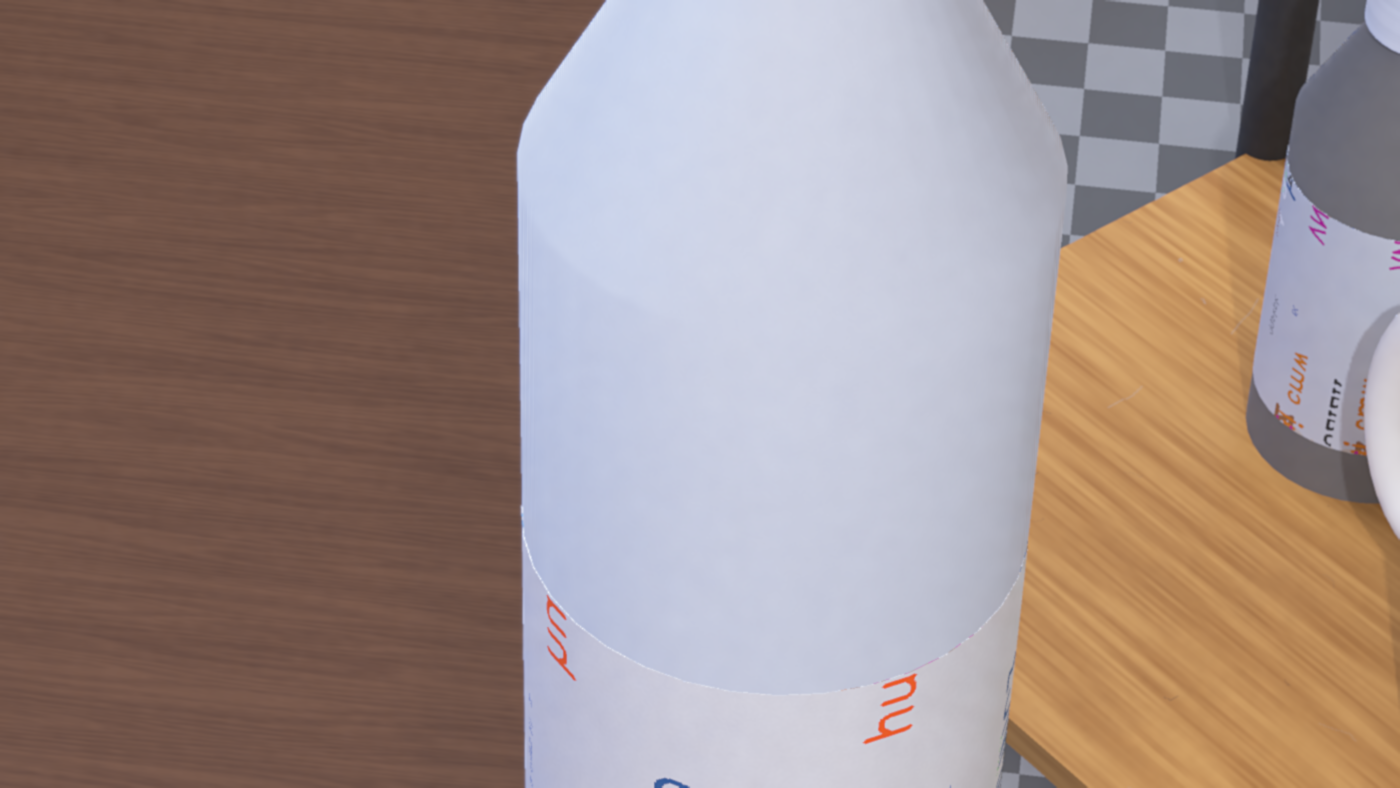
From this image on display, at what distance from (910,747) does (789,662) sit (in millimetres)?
35

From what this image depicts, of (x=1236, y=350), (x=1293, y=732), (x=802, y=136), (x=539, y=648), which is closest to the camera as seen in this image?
(x=802, y=136)

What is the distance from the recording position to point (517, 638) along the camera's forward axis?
2.043m

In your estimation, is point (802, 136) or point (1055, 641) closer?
point (802, 136)

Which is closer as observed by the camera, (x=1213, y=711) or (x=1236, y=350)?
(x=1213, y=711)

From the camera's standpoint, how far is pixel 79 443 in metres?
2.153

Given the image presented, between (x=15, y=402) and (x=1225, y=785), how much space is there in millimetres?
1478

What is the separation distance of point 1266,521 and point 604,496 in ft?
0.988

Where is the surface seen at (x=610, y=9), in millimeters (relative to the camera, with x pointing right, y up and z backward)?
(-14, 60, -574)

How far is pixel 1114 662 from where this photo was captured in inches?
32.40

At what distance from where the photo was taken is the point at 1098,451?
0.875 meters

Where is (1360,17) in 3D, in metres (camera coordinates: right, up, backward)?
(0.182, 0.104, -1.022)

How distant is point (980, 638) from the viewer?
0.625 metres

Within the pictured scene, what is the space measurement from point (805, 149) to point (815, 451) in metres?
0.051

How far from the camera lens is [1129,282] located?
3.025 feet

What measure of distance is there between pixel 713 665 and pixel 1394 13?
266mm

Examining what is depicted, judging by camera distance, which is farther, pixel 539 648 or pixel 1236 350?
pixel 1236 350

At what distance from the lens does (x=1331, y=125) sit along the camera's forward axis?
81.0 centimetres

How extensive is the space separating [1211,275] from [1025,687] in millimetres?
154

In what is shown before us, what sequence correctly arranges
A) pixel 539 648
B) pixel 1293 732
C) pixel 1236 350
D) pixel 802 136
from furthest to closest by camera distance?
pixel 1236 350
pixel 1293 732
pixel 539 648
pixel 802 136

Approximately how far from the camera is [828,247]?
0.556 m

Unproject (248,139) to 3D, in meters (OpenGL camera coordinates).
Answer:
(-0.289, 0.163, -2.372)

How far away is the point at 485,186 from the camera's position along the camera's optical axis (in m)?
2.341
